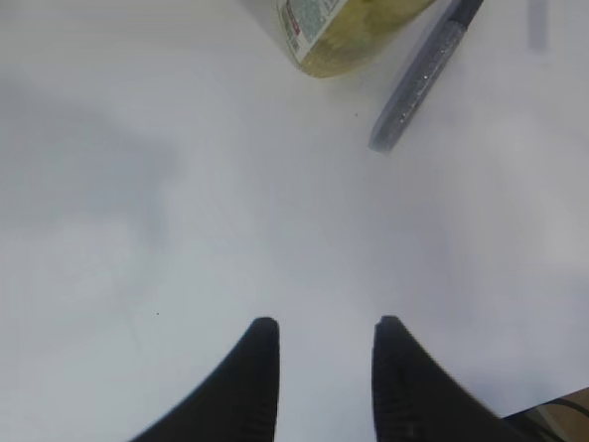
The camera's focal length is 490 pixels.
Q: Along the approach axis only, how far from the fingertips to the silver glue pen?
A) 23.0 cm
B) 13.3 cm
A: A
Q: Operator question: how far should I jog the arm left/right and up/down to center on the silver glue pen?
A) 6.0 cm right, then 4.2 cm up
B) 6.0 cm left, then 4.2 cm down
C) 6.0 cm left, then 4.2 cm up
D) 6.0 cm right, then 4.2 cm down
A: A
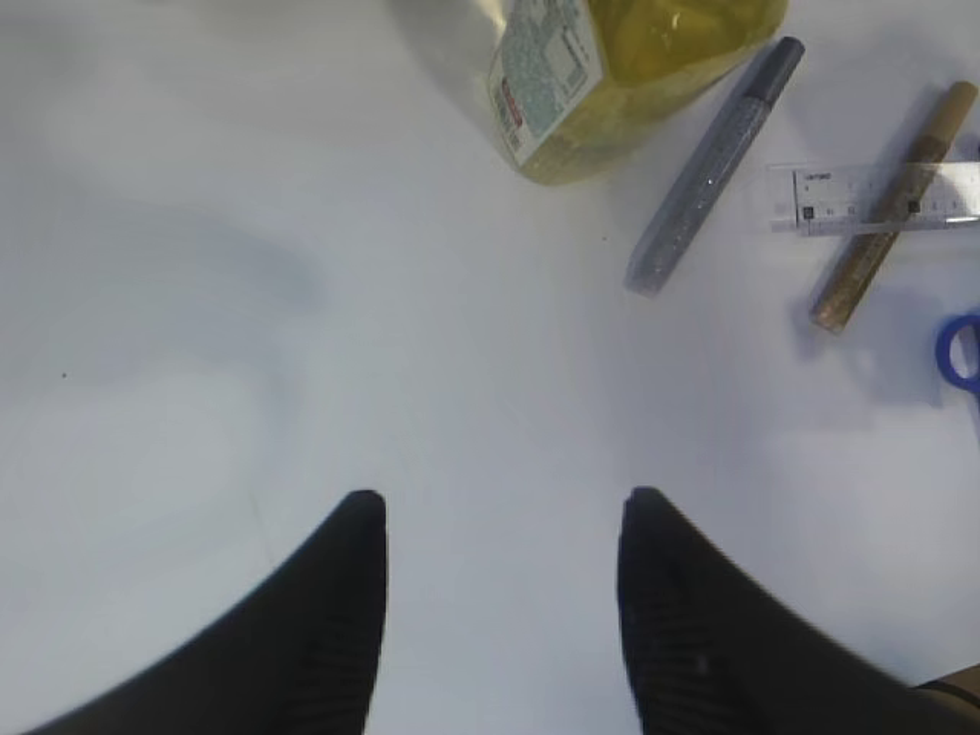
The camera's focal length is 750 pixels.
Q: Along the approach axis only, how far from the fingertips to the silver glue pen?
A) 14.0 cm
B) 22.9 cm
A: B
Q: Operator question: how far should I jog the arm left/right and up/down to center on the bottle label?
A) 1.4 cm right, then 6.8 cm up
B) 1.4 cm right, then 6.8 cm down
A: A
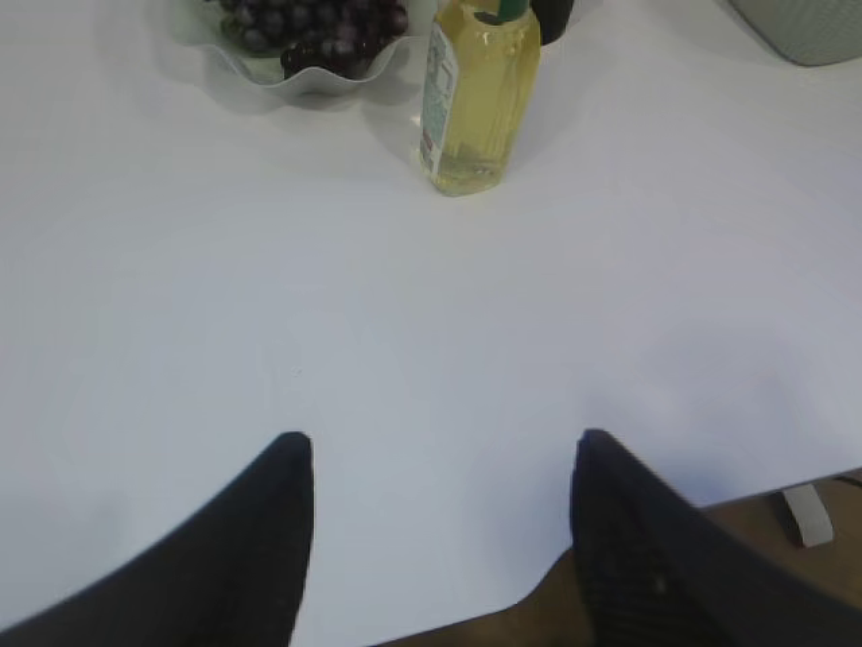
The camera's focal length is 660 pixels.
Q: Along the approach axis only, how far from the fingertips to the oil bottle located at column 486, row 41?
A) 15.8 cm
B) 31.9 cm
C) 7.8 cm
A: B
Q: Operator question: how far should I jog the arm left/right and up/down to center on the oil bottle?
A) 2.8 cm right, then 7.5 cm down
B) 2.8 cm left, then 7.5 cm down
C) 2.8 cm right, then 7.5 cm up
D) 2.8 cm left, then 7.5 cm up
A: C
